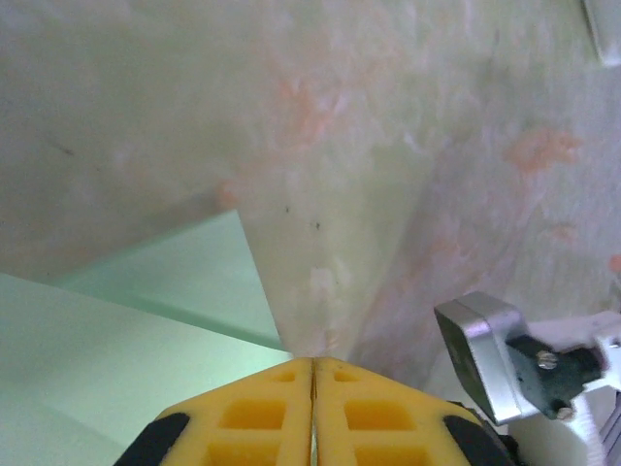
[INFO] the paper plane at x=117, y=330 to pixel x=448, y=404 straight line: 0.09 m
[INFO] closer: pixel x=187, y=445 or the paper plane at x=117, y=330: Pixel x=187, y=445
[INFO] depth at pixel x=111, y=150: 0.11 m
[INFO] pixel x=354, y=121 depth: 0.17 m
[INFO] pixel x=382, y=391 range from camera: 0.07 m
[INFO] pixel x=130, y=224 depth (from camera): 0.11 m
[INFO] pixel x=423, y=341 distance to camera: 0.21 m
